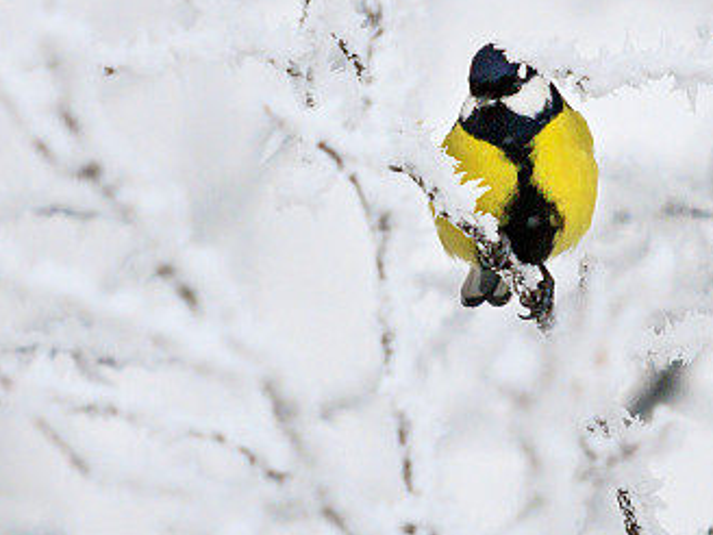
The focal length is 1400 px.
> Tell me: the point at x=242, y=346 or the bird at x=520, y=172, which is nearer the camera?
the point at x=242, y=346
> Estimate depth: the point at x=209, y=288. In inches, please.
about 10.7 inches
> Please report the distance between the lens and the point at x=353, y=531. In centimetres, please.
about 27.7 centimetres
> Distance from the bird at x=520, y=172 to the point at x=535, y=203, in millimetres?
about 16 millimetres
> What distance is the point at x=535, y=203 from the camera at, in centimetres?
about 55.3 centimetres
